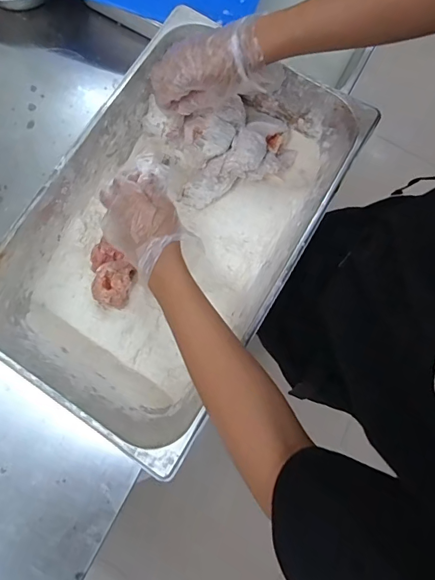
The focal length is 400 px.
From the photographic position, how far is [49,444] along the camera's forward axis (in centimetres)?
61.1

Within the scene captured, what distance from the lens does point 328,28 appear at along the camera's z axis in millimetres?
406

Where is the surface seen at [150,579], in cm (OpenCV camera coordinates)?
(-24.0, 91.0, 146.5)

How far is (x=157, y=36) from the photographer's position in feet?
1.64

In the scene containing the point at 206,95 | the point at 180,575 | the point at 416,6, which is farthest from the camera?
the point at 180,575

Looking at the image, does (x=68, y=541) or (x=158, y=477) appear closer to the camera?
(x=158, y=477)

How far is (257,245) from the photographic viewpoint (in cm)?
62.6

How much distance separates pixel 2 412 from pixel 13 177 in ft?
1.21

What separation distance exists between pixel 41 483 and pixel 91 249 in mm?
342

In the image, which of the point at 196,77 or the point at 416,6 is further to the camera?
the point at 196,77

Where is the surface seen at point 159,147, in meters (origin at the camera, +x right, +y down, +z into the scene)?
(-0.101, -0.249, 0.630)

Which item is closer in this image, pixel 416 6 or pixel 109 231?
pixel 416 6

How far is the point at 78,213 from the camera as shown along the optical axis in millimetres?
587

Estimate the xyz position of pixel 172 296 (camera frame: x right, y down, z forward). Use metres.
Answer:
(-0.053, -0.001, 0.435)

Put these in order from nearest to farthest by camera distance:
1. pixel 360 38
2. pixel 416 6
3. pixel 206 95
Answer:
1. pixel 416 6
2. pixel 360 38
3. pixel 206 95

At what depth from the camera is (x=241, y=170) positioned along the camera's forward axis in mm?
596

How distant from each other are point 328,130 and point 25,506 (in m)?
0.70

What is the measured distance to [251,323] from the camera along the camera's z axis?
488mm

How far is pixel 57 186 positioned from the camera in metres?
0.49

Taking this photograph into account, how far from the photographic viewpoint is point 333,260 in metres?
0.53

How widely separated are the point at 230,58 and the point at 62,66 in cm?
37.2

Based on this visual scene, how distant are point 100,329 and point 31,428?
17.6 cm

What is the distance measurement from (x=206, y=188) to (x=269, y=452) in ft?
1.31
